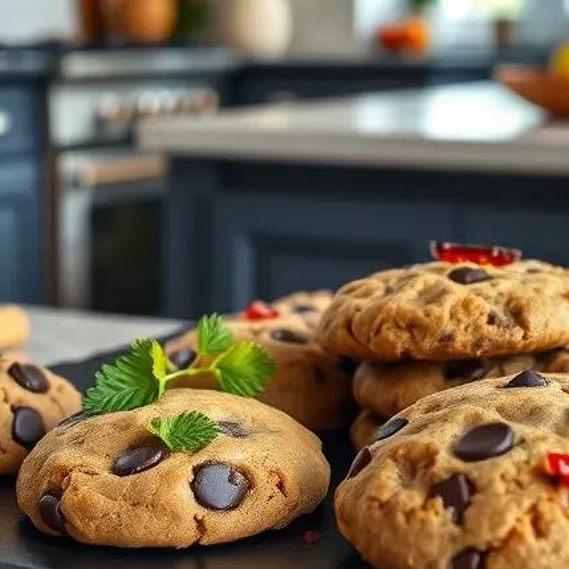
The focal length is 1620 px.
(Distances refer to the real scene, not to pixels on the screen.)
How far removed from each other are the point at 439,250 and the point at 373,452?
0.66ft

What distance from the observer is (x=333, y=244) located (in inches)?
94.8

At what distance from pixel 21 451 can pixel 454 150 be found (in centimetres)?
151

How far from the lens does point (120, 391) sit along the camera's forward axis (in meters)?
0.72

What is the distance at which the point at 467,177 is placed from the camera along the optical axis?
2269 millimetres

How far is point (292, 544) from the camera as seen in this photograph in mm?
658

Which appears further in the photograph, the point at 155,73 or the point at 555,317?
the point at 155,73

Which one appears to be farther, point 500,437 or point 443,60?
point 443,60

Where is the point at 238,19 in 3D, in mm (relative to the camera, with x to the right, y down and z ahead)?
(-163, -933, 5662)

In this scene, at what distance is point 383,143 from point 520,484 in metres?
1.68

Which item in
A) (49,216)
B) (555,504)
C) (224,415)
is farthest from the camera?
(49,216)

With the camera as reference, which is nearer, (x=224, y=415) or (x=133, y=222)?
(x=224, y=415)

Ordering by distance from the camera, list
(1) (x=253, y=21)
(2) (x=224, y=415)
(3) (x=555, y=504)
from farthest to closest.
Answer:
(1) (x=253, y=21), (2) (x=224, y=415), (3) (x=555, y=504)

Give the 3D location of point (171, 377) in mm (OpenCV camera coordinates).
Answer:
(-50, 41, 722)

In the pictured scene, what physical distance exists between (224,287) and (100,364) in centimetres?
150

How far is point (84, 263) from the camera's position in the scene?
459 cm

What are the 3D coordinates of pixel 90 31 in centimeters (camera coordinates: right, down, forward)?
(-69, -90, 572)

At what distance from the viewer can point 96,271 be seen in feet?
15.3

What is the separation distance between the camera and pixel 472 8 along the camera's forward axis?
18.8 ft

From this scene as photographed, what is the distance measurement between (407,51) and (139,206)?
48.2 inches

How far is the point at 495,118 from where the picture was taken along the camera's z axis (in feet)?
8.69

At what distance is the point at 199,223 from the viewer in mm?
2518

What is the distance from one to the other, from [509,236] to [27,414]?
5.05 feet
